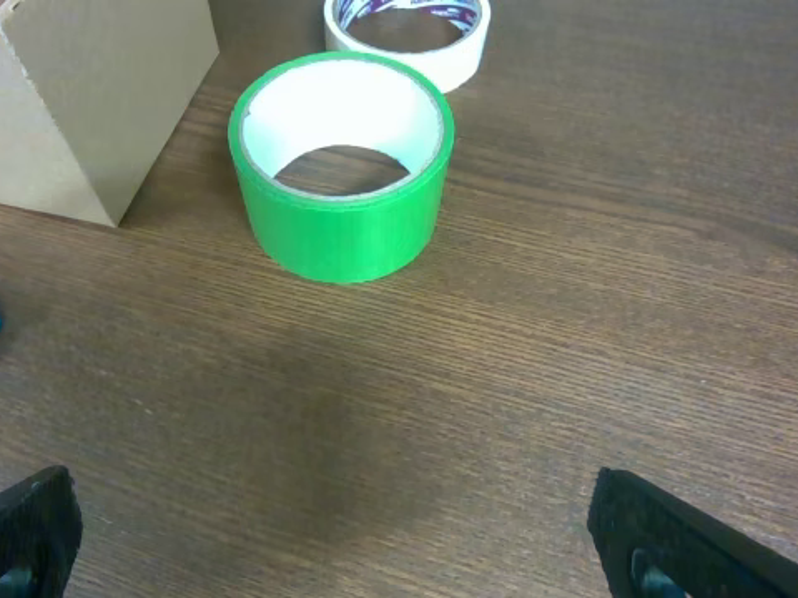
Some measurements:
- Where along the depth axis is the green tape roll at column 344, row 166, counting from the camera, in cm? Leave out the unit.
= 27.0
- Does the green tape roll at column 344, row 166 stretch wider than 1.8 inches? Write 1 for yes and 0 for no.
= 1
